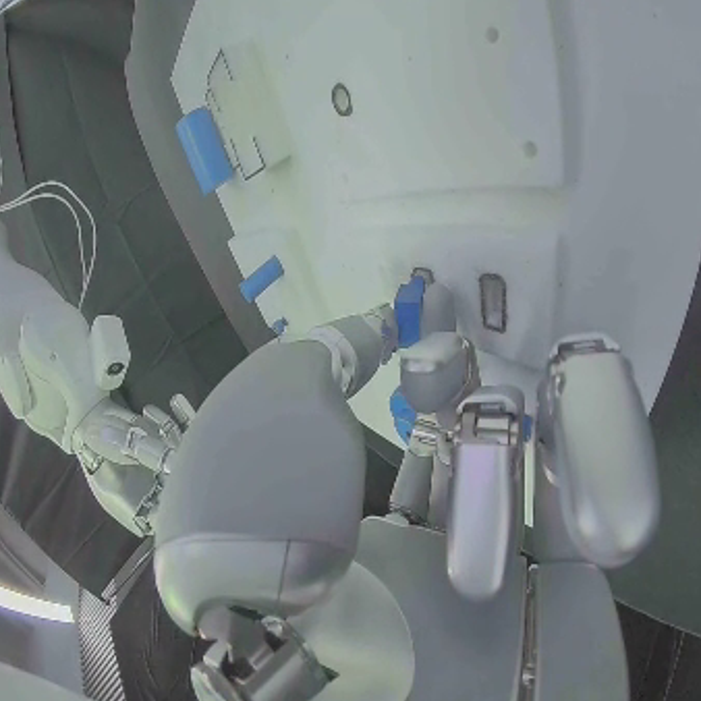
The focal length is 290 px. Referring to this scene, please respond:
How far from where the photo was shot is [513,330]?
11.1 centimetres

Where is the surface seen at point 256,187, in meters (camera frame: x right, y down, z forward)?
(-0.083, -0.112, 0.223)

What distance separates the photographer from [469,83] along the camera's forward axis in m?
0.071

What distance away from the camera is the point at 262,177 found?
0.208 metres

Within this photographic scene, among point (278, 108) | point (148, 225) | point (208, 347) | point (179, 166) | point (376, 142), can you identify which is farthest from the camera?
point (208, 347)

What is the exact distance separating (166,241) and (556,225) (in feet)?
3.842

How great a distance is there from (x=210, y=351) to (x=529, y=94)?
4.211ft

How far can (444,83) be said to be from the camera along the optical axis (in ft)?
0.251

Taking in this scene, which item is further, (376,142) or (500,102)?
(376,142)

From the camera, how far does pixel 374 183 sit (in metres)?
0.125

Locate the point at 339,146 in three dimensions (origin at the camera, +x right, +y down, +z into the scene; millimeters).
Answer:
(-7, -82, 128)

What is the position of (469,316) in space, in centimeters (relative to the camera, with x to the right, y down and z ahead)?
(5.7, -1.4, 12.6)

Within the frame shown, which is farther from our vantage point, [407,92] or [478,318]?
[478,318]

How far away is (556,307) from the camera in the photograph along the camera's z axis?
0.093 meters

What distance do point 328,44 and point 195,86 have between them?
19.1 centimetres

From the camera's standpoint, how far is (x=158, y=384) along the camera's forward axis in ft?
3.295

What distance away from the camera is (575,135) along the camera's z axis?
2.33 inches

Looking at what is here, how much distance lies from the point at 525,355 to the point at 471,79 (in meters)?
0.093

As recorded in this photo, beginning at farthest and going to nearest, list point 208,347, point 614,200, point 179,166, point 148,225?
1. point 208,347
2. point 148,225
3. point 179,166
4. point 614,200

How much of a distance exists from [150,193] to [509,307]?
1.158 meters

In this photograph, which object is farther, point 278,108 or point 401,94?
point 278,108

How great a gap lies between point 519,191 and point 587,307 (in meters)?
0.045

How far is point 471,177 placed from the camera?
0.089 meters
